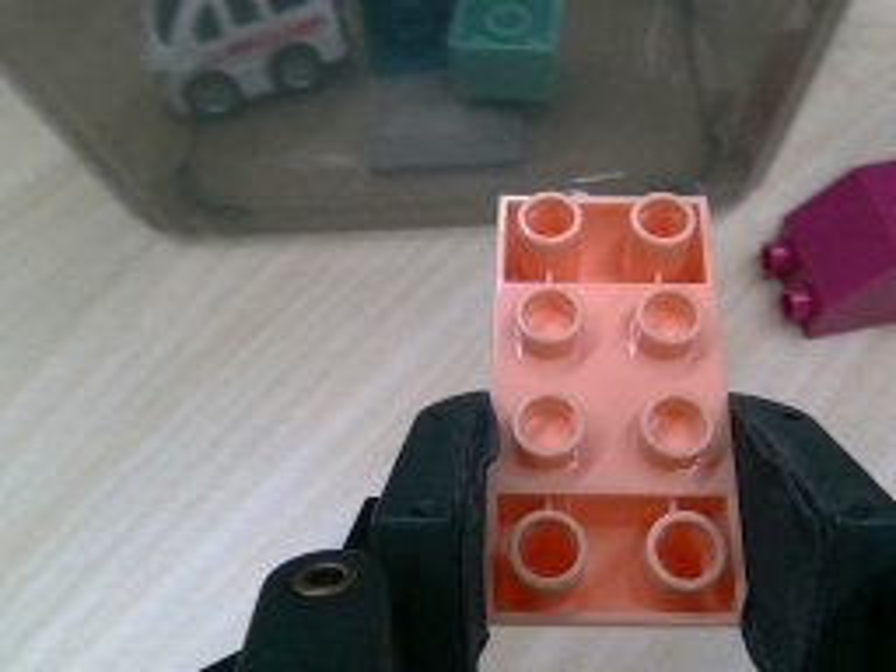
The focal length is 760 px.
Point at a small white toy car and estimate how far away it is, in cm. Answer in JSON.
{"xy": [239, 43], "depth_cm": 16.5}
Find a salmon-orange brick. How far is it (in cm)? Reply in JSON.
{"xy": [607, 411], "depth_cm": 12.1}
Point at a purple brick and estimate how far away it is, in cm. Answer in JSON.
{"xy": [859, 243], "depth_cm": 19.3}
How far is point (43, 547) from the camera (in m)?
0.188
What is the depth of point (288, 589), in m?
0.070
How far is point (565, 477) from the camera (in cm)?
11.4
